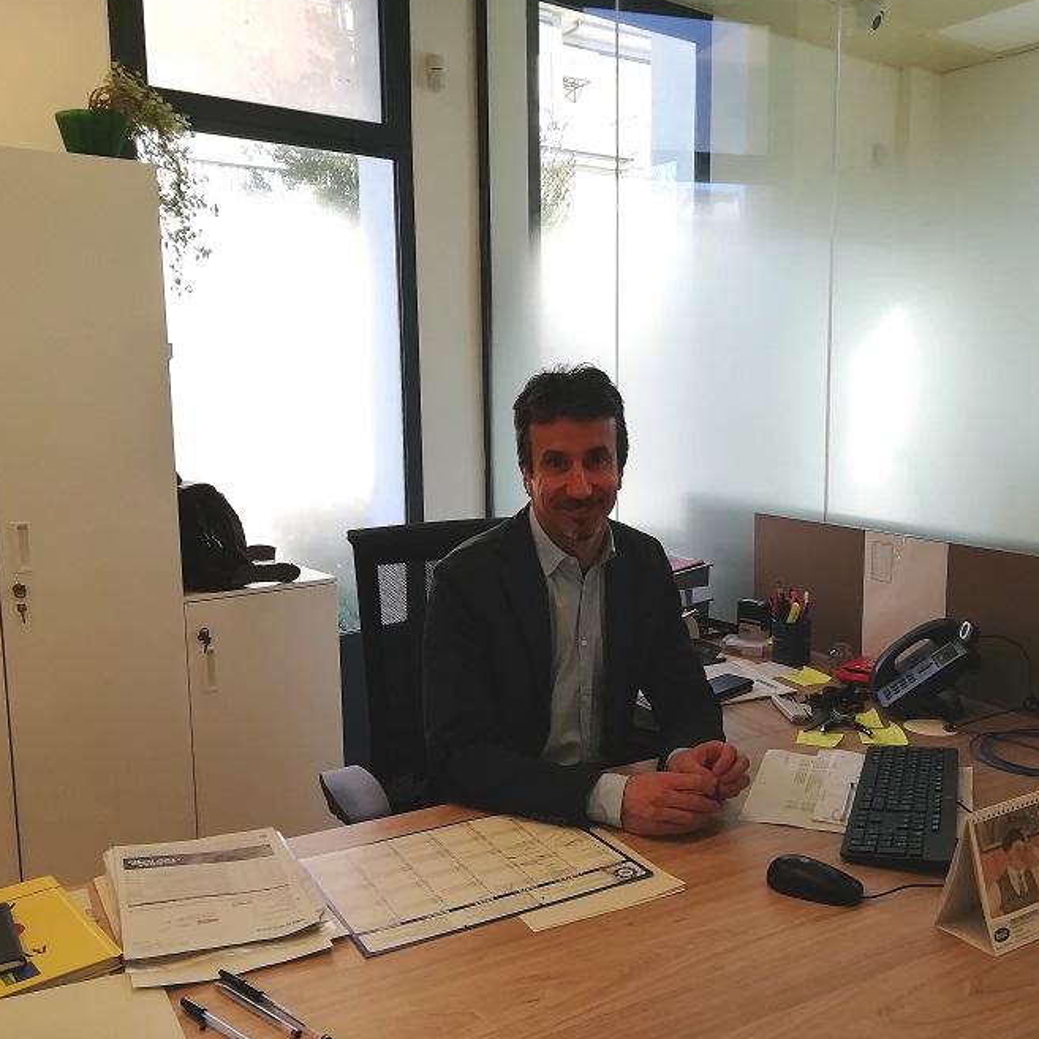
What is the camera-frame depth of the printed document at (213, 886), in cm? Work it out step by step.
Edge pixels: (118, 933), (321, 898)
True span across the line of sight ≈ 25.8 cm
Apparent span = sqrt((321 - 118)^2 + (933 - 898)^2) = 206 px
Focal length ≈ 1070 px
Distance = focal length * true span / apparent span = 1070 * 25.8 / 206 = 134.0 cm
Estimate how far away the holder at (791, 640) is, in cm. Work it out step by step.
Edge pixels: (800, 620), (799, 667)
True span across the line of sight ≈ 10.8 cm
Apparent span = sqrt((800 - 799)^2 + (667 - 620)^2) = 47 px
Distance = focal length * true span / apparent span = 1070 * 10.8 / 47 = 245.9 cm
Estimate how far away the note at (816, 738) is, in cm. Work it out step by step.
Edge pixels: (796, 737), (842, 740)
True span across the line of sight ≈ 8.2 cm
Apparent span = sqrt((842 - 796)^2 + (740 - 737)^2) = 46 px
Distance = focal length * true span / apparent span = 1070 * 8.2 / 46 = 190.7 cm
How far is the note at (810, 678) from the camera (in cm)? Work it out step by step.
Edge pixels: (783, 678), (831, 679)
True span across the line of sight ≈ 10.2 cm
Apparent span = sqrt((831 - 783)^2 + (679 - 678)^2) = 48 px
Distance = focal length * true span / apparent span = 1070 * 10.2 / 48 = 227.4 cm
